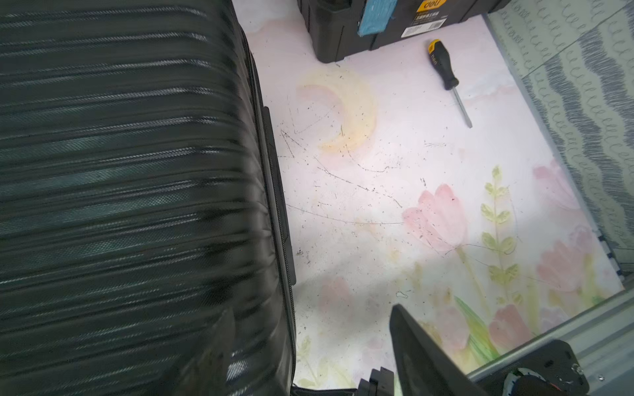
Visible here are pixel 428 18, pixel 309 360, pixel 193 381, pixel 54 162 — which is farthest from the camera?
pixel 428 18

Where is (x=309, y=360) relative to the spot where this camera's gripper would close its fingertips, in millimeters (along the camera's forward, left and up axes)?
(229, 6, -179)

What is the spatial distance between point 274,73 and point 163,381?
16.14 inches

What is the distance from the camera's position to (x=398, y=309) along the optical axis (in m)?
0.089

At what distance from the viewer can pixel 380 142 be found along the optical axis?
1.254 feet

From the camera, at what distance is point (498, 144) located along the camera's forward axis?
1.295 ft

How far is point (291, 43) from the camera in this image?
1.309 feet

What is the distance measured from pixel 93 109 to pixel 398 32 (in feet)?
1.399

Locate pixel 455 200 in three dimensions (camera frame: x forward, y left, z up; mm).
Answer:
(375, -240, -12)

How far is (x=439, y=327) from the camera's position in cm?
34.3

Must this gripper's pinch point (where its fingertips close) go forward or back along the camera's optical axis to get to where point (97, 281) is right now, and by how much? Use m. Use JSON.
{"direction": "forward", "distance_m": 0.023}

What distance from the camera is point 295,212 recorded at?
14.00 inches

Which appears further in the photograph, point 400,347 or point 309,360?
point 309,360

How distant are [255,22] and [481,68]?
425mm

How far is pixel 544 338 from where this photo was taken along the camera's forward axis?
34.7 cm

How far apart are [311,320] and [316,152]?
0.247m

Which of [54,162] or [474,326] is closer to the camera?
[54,162]

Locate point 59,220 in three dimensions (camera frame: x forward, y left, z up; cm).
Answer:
(11.8, 13.5, -1.4)

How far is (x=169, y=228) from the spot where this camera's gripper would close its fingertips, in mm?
92

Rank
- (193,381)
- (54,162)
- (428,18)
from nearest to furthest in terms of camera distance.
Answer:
(193,381), (54,162), (428,18)

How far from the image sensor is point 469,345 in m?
0.342

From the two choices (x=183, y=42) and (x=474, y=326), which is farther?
(x=474, y=326)

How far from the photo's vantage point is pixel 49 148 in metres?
0.122

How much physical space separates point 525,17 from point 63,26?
0.671m

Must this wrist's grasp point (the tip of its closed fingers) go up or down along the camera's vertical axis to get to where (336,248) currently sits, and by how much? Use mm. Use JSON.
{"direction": "down", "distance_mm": 31}

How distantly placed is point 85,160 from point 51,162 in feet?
0.054

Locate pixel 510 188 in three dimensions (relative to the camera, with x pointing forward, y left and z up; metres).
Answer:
(0.384, -0.342, 0.007)
